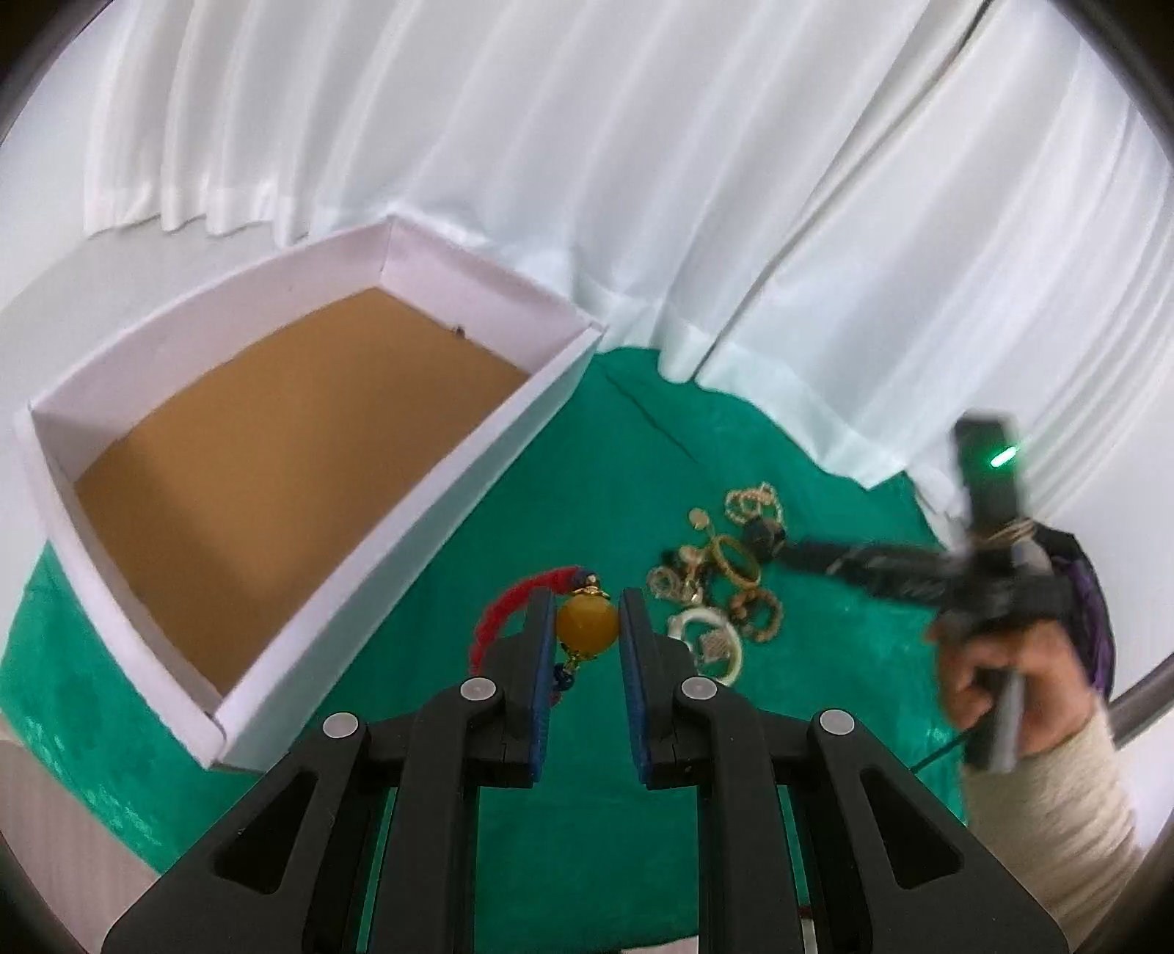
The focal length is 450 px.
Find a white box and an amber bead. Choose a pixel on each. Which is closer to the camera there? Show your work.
White box: pixel (540, 332), depth ≈ 47.6 cm
Amber bead: pixel (588, 621), depth ≈ 11.1 cm
Depths: 11.1 < 47.6
Answer: amber bead
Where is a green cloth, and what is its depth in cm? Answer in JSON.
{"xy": [588, 859], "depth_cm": 22.0}
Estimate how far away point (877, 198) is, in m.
0.434
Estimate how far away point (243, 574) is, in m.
0.244
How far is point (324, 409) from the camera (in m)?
0.360
